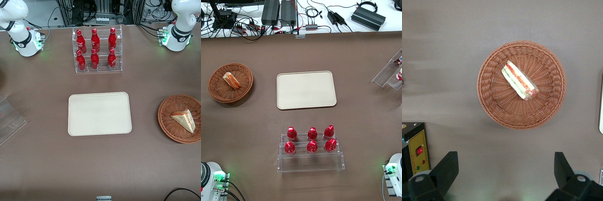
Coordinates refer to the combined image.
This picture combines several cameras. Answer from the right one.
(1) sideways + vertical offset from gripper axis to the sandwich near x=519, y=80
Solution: You'd go 1.4 cm right and 6.0 cm up.
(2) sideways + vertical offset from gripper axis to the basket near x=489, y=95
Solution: You'd go 9.2 cm left and 0.6 cm up.
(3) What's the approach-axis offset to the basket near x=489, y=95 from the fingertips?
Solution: About 41.6 cm.
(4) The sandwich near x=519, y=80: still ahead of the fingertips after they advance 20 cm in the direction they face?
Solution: Yes
